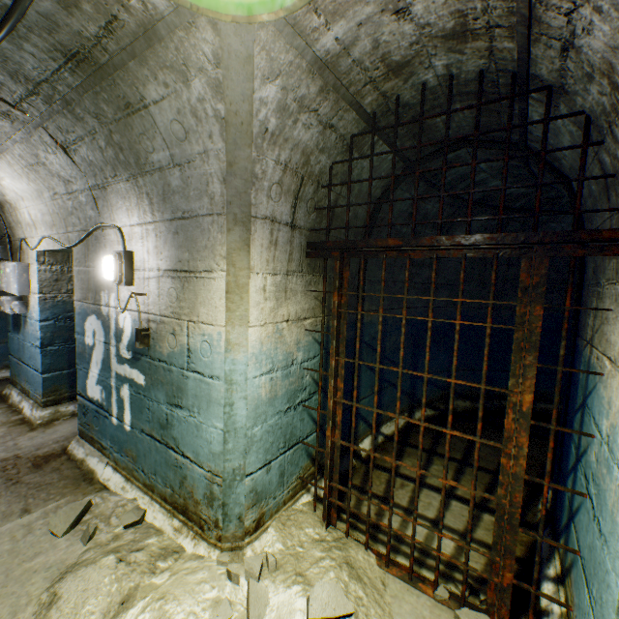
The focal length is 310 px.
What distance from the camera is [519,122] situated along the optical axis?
1.97m

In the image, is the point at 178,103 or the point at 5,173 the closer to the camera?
the point at 178,103

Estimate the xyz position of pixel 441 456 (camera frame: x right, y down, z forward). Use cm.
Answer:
(148, 164, 347)

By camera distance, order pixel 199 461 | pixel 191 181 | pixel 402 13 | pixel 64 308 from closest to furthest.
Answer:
pixel 402 13 < pixel 191 181 < pixel 199 461 < pixel 64 308

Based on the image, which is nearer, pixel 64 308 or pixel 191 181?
pixel 191 181

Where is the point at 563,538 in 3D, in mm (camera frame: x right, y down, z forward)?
(1579, 1423, 1925)

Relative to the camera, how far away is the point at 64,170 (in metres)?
2.60

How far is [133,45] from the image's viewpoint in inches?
56.8

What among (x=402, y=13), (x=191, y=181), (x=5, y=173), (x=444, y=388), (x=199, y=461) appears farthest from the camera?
(x=444, y=388)

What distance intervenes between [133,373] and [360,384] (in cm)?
216

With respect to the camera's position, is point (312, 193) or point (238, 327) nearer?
point (238, 327)

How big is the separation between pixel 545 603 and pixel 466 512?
80 cm

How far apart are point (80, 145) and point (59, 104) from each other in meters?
0.33

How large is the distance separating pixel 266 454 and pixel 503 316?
4.35 m

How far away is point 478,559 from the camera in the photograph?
2170 millimetres

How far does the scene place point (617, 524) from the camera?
1.08m

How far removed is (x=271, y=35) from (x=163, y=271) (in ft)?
5.02

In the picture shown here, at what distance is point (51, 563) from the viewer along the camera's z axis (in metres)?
2.01

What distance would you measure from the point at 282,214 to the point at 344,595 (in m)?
2.24

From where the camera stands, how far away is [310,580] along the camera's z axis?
1818 mm

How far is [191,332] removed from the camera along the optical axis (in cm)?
206

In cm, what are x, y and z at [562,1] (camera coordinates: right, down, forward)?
(86, -105, 105)

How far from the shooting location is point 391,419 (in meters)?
4.00
